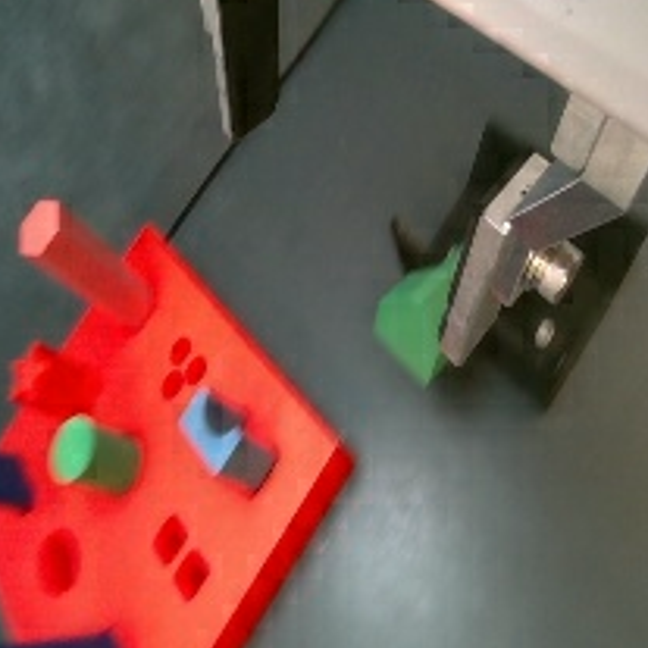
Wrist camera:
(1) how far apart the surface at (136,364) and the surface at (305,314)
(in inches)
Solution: 5.4in
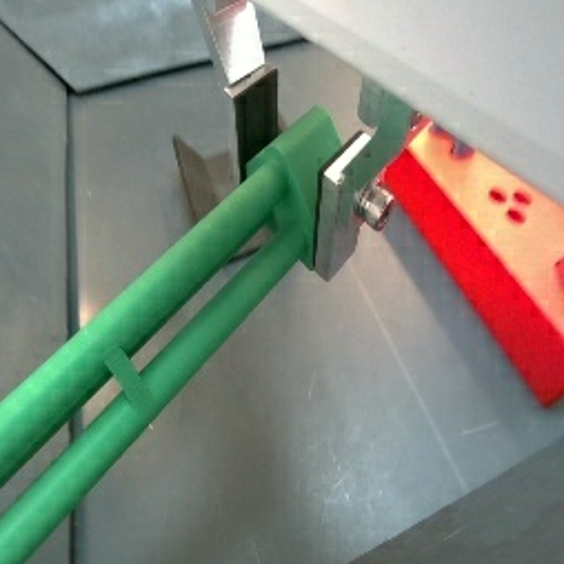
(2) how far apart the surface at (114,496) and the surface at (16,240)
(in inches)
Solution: 7.4in
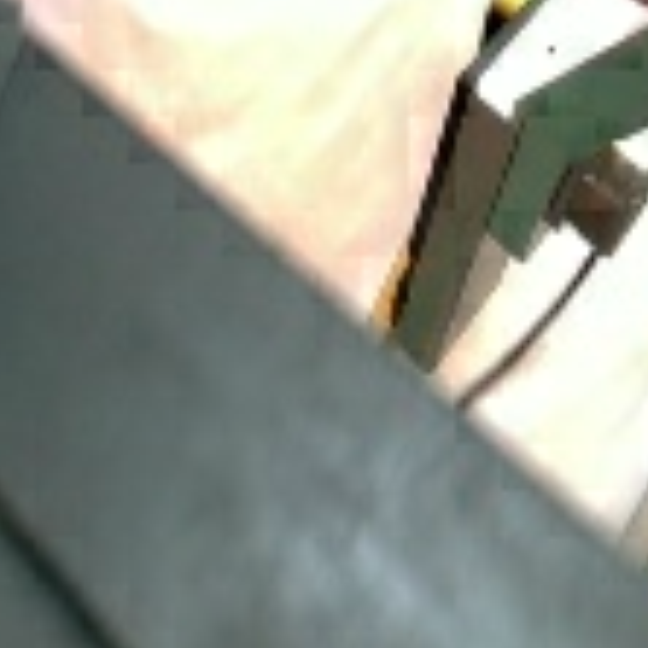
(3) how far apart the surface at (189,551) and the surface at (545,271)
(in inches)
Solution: 10.8in
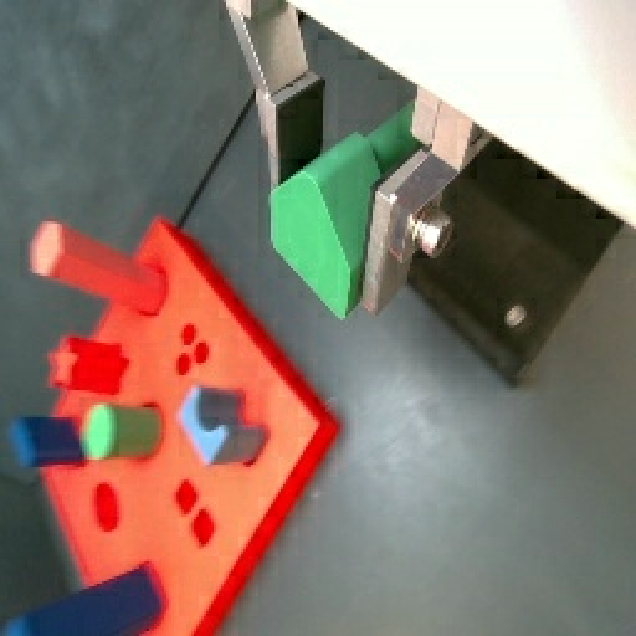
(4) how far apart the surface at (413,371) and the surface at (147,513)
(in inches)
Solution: 9.5in
